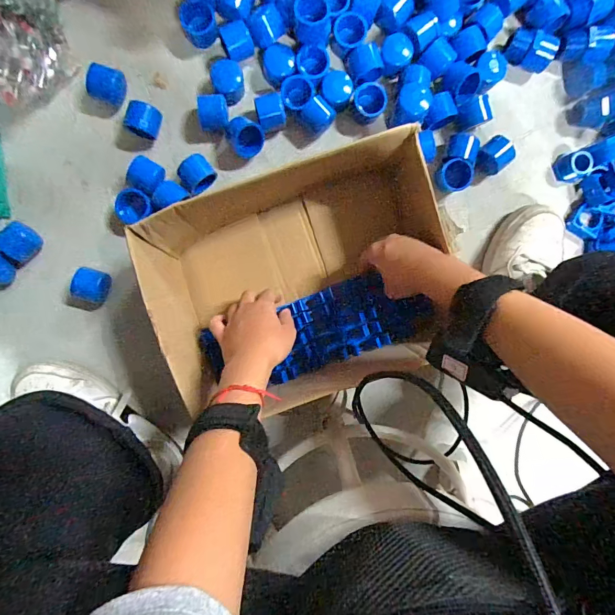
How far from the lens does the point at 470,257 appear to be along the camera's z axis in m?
0.503

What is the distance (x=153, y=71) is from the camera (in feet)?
1.493

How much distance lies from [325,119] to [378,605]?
1.521 ft

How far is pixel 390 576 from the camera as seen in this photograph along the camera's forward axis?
263mm

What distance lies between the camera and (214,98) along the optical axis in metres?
0.432

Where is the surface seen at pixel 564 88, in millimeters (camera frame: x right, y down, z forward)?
(329, -281, 495)

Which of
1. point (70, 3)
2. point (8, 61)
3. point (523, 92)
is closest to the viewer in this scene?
point (8, 61)

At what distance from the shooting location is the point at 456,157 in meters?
0.464

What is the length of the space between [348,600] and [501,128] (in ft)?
1.730

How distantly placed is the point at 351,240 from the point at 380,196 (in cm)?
6.4

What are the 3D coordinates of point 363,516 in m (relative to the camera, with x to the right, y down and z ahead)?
(0.047, 0.175, 0.325)

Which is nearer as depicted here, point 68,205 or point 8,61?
point 8,61

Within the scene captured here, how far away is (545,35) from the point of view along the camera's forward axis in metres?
0.452

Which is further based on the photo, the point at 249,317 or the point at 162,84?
the point at 162,84

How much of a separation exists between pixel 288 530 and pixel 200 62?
0.514m

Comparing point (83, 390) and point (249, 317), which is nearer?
point (249, 317)

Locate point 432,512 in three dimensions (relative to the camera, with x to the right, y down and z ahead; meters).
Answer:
(0.105, 0.172, 0.325)

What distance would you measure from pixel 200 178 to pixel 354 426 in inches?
13.59

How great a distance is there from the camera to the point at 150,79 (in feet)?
1.491

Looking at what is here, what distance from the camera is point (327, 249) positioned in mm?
490

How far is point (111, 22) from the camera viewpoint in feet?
1.448

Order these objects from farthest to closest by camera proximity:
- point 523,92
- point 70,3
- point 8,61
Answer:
point 523,92 > point 70,3 > point 8,61

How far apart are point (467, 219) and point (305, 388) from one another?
0.297 m
